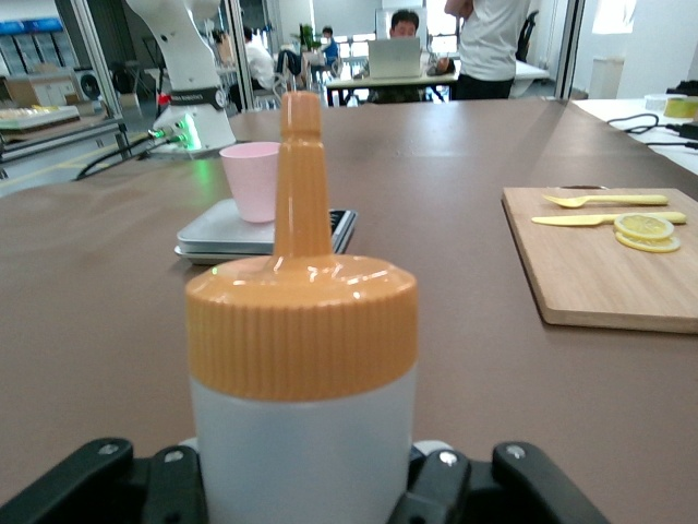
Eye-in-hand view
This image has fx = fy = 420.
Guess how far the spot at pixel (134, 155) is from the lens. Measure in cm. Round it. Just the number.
103

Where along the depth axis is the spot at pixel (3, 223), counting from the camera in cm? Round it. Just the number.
68

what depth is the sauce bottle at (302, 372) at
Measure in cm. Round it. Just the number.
8

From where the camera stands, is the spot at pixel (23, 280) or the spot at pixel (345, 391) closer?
spot at pixel (345, 391)

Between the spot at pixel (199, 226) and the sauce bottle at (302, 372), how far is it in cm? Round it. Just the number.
48

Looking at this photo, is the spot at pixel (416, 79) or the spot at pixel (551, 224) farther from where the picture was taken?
spot at pixel (416, 79)

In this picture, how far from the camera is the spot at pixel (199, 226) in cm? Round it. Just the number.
52

